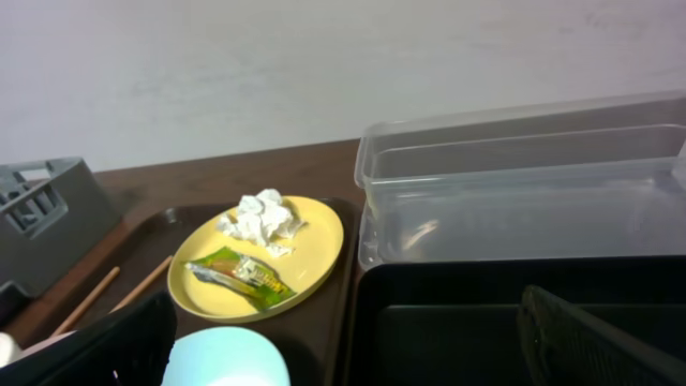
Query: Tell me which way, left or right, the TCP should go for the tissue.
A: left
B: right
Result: A
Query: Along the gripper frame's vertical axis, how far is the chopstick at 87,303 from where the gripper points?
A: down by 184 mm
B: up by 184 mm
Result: A
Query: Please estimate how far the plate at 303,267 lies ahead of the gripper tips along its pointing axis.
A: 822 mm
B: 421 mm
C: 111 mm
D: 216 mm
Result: D
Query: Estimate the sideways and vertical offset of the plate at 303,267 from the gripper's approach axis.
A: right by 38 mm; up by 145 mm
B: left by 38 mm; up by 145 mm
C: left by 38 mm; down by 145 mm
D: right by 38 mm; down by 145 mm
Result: C
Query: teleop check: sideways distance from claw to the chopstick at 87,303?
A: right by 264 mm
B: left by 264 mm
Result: B
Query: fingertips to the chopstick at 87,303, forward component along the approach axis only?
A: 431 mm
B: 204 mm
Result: B
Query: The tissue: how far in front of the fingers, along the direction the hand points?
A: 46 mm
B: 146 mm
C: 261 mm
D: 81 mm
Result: C
